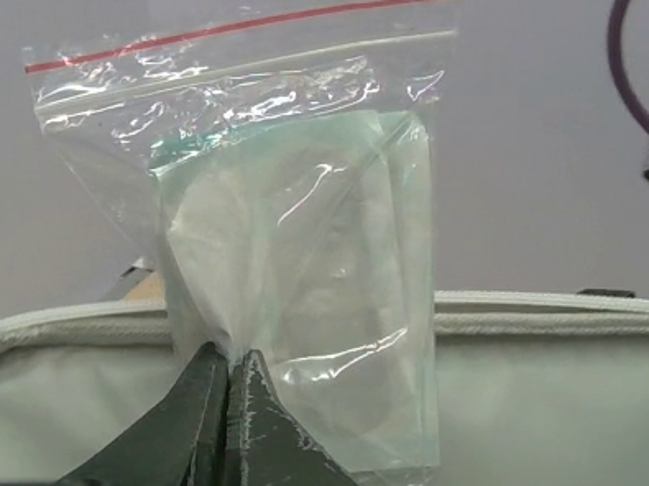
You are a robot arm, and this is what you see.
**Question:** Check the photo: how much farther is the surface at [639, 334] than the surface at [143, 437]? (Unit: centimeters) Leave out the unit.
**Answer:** 8.6

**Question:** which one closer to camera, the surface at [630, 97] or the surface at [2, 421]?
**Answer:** surface at [2, 421]

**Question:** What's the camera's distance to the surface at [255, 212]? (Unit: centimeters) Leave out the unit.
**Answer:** 14.1

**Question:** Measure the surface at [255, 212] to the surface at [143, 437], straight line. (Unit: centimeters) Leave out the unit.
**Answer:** 6.3

